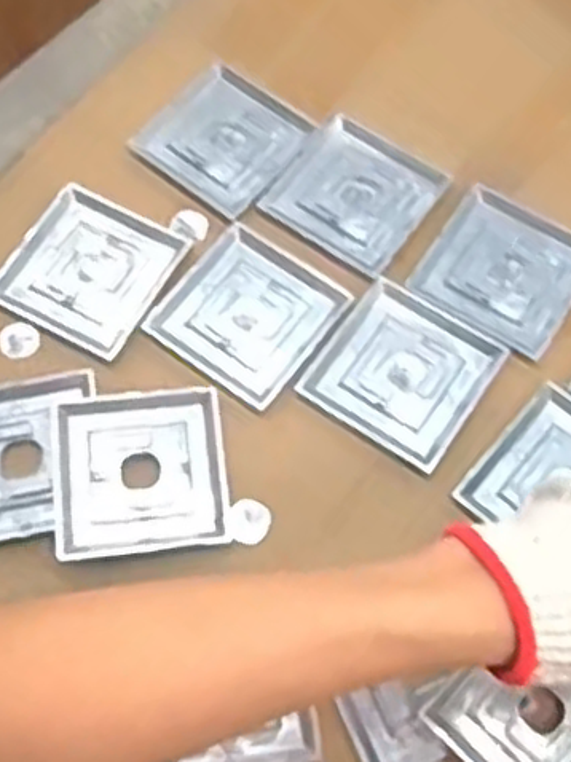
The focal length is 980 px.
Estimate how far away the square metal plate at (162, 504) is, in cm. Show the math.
Endpoints: (51, 474), (226, 474)
Actual span ≈ 9.6 cm
Apparent span = 226 − 51 = 175 px
Depth = focal length × actual span ÷ apparent span = 980 × 9.6 ÷ 175 = 53.8 cm
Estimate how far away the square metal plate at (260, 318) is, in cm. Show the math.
Endpoints: (189, 268), (311, 355)
Actual span ≈ 8.9 cm
Apparent span = √((311 − 189)² + (355 − 268)²) = 150 px
Depth = focal length × actual span ÷ apparent span = 980 × 8.9 ÷ 150 = 58.1 cm
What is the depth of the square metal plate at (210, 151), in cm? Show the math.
Endpoints: (171, 101), (277, 179)
Actual span ≈ 8.5 cm
Apparent span = √((277 − 171)² + (179 − 101)²) = 132 px
Depth = focal length × actual span ÷ apparent span = 980 × 8.5 ÷ 132 = 63.1 cm
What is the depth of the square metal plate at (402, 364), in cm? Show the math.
Endpoints: (336, 331), (469, 417)
Actual span ≈ 9.2 cm
Apparent span = √((469 − 336)² + (417 − 331)²) = 158 px
Depth = focal length × actual span ÷ apparent span = 980 × 9.2 ÷ 158 = 57.1 cm
